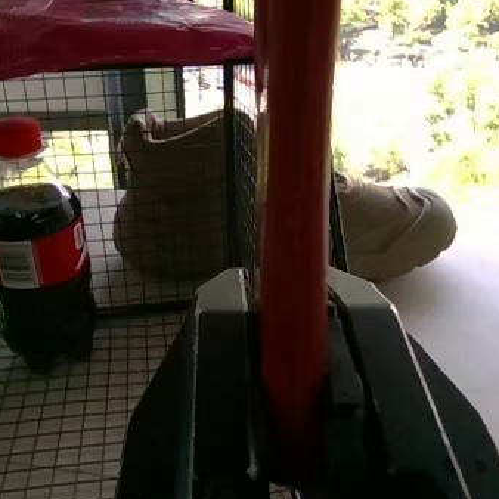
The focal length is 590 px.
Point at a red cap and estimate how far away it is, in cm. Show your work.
Pixel: (12, 138)
Edges: (14, 117), (14, 157)
Span in the image = 157 − 117 = 40 px
Actual span ≈ 2.2 cm
Distance = focal length × actual span ÷ span in the image = 590 × 2.2 ÷ 40 = 32.5 cm
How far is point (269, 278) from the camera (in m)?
0.062
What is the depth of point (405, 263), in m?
0.448
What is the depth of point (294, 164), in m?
0.058
